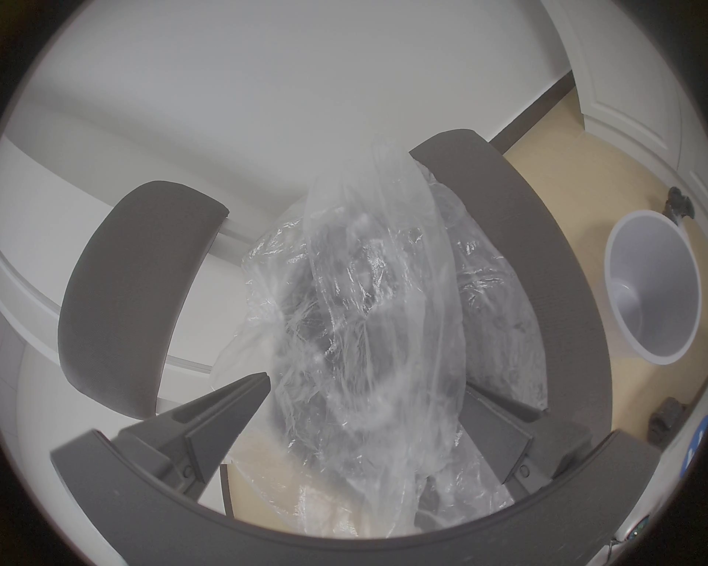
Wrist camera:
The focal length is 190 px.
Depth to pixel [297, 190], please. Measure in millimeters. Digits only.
524
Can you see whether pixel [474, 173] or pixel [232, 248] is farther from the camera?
pixel [232, 248]
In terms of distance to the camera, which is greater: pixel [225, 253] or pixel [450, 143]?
pixel [225, 253]
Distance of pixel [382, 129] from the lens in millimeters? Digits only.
445
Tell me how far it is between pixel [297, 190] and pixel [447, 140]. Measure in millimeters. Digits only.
456
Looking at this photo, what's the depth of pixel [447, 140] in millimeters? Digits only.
180
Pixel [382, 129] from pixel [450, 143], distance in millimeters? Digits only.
388
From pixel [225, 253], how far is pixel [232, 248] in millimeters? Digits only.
16
